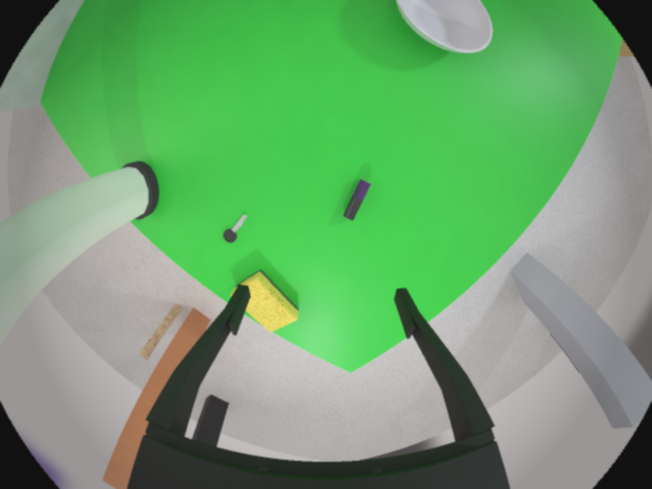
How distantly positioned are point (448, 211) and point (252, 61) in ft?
1.043

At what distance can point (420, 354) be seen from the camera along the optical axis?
5.043 ft

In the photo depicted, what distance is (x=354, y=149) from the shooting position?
244 millimetres

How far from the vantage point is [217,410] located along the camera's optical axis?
1850mm

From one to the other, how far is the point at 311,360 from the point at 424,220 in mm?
1578

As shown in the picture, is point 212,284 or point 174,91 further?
point 212,284

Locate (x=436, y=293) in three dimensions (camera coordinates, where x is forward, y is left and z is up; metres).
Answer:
(0.332, -0.181, -0.081)

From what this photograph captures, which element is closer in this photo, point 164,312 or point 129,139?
point 129,139

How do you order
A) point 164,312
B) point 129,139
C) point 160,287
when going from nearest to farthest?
point 129,139 → point 160,287 → point 164,312

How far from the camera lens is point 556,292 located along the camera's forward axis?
80.4cm

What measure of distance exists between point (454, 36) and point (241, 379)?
2385 millimetres

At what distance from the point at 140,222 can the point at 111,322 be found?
8.470ft

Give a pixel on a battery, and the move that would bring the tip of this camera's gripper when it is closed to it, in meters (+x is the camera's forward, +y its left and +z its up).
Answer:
(357, 199), offset (0.118, -0.038, 0.083)

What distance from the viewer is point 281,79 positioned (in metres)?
0.208

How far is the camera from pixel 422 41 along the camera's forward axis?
0.178 meters

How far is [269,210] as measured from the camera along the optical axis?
27.7 centimetres

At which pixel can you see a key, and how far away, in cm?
(231, 232), 28.6 cm

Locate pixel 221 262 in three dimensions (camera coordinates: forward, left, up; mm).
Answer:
(310, 156, -27)

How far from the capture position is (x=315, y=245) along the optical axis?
297 mm

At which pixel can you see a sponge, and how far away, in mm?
(269, 303), 307 mm

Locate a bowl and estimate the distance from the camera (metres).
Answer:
(446,26), 0.160 metres
